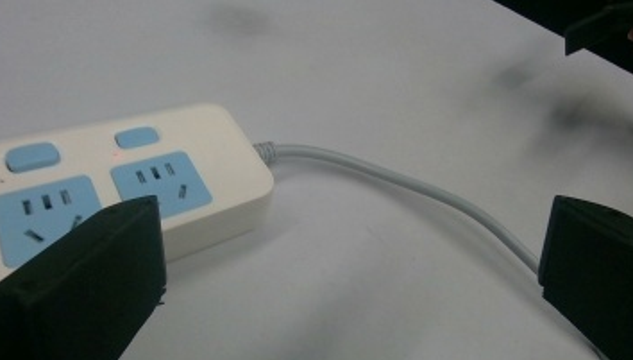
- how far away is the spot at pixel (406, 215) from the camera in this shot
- 23.5 cm.
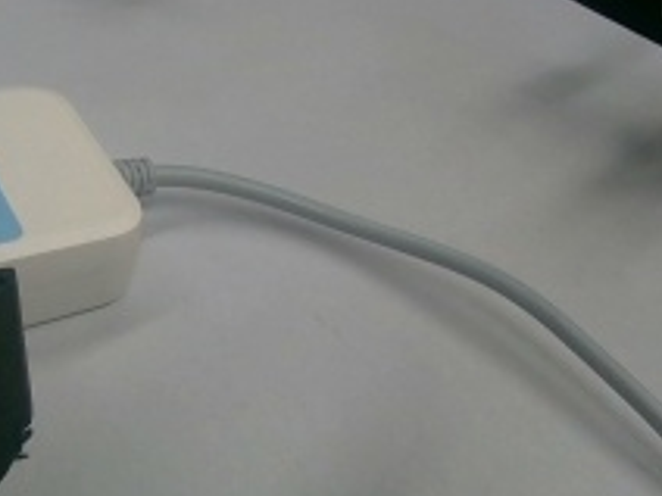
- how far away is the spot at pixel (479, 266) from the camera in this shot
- 23.9 cm.
